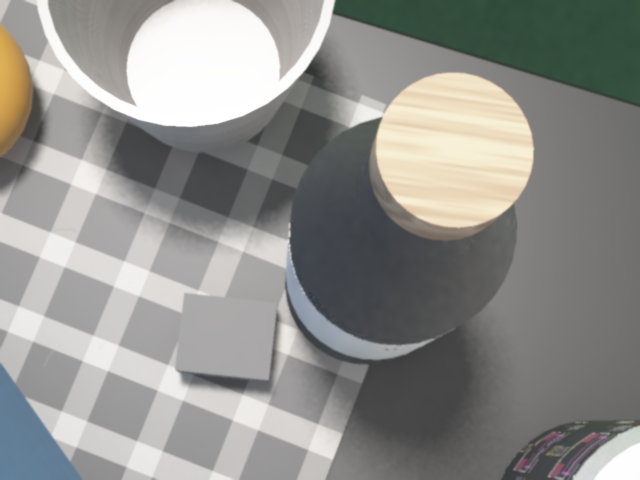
Need depth of the block at (226,337) from the camera. I need it in inches. Digits only.
17.3

Looking at this photo, what's the depth of the bottle at (408,220)? I need it in inches. Digits only.
9.5

How far is the spot at pixel (82,208) from me, looking through this camera? I need it in inches. Digits only.
18.3

